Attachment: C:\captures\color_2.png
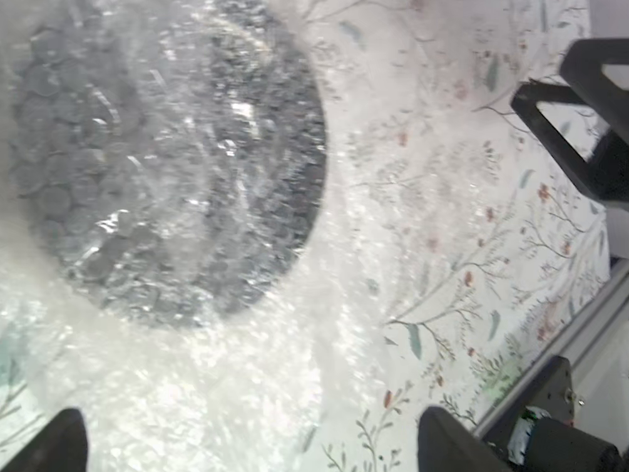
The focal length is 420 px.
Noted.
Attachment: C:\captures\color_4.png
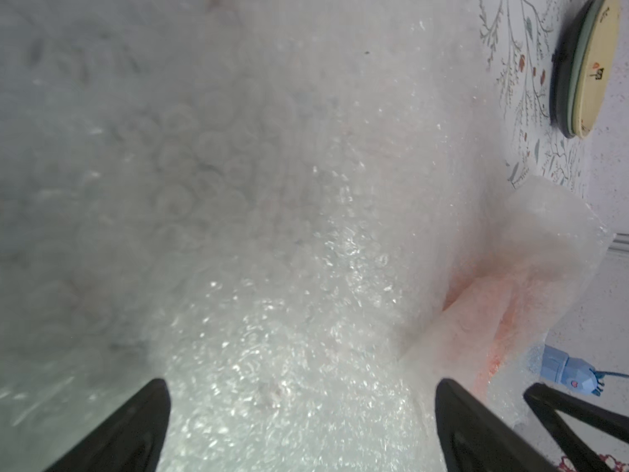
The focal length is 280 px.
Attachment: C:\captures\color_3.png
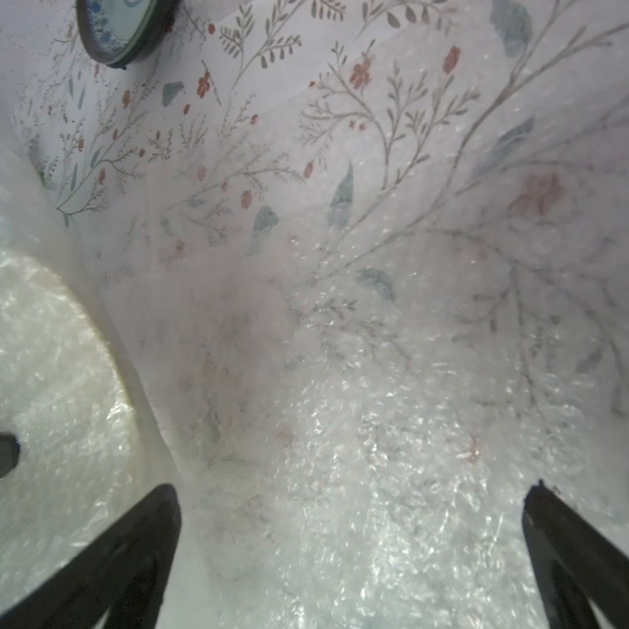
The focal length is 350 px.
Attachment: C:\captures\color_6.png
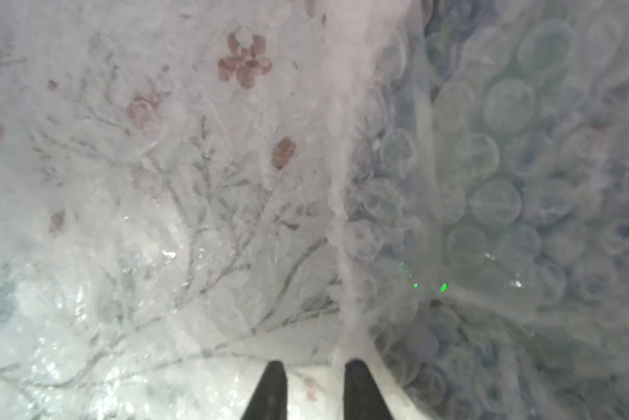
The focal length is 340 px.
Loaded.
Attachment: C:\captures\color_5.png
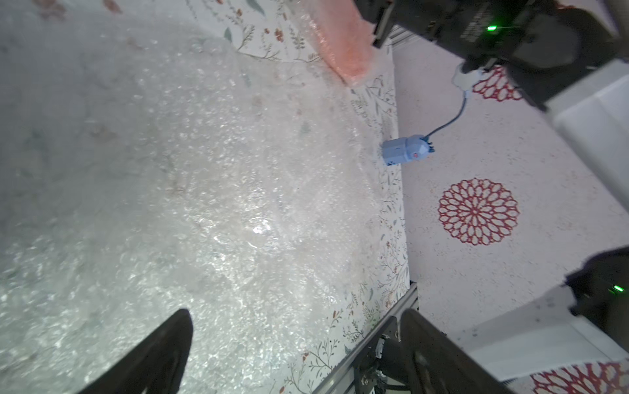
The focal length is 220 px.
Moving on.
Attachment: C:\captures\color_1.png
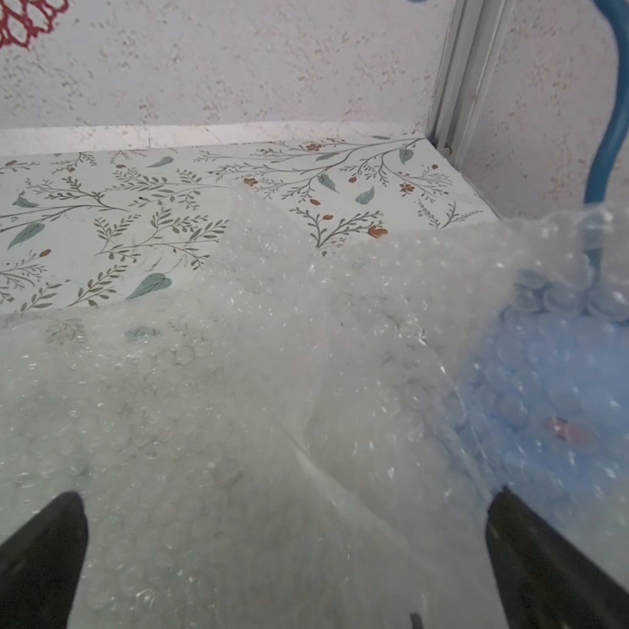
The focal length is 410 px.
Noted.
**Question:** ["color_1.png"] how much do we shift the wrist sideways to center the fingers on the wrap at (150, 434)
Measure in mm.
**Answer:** 68 to the left

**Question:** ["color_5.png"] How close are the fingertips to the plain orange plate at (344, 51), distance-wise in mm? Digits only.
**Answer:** 409

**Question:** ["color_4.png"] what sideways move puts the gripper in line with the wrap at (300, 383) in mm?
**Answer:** 4 to the left

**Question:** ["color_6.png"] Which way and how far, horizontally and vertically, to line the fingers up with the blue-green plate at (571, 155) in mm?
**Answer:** 64 to the right, 54 up

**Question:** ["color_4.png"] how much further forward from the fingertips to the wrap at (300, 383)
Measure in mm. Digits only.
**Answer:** 37

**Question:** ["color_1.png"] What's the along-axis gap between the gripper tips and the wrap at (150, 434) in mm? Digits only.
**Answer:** 85

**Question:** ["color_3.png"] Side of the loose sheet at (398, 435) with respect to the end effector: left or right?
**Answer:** right

